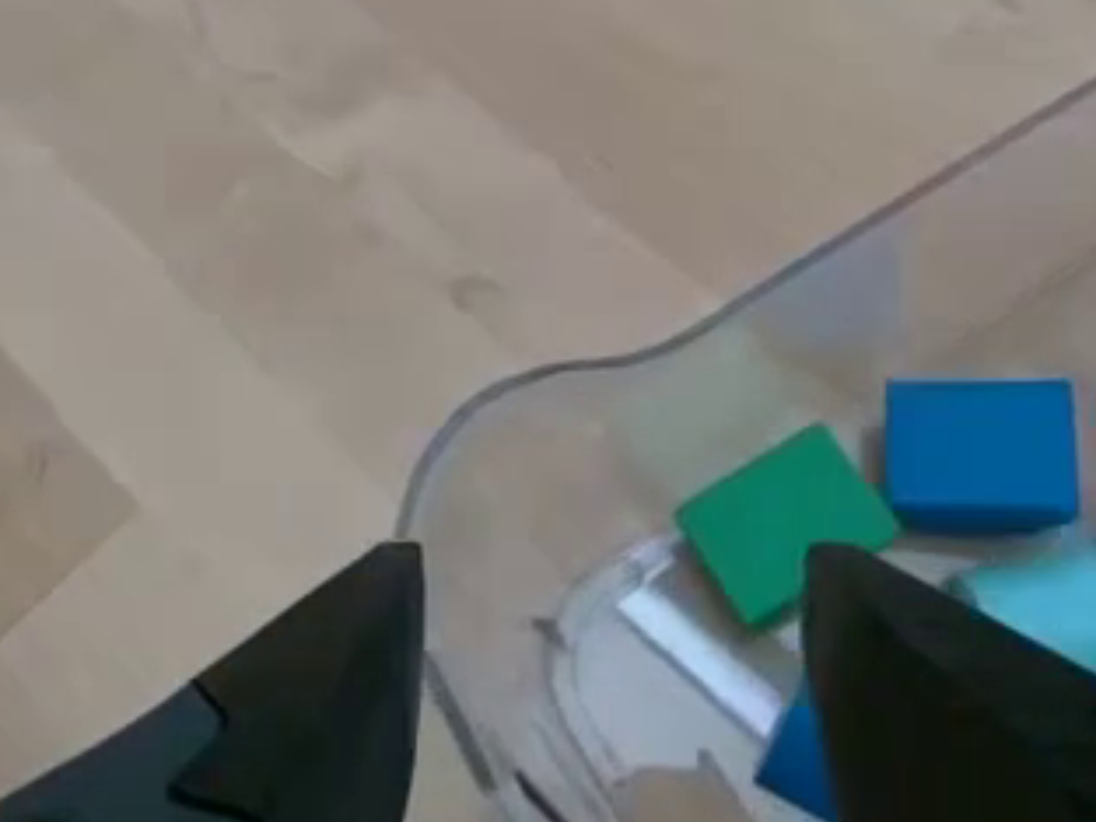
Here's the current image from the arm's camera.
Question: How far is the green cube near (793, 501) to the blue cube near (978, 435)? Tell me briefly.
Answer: Around 4.2 cm.

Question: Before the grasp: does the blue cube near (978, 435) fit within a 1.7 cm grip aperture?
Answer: no

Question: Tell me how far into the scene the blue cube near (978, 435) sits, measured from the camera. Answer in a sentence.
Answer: It's about 24.2 cm away.

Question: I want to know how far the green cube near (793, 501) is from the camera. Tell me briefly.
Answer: Somewhere near 24.3 cm.

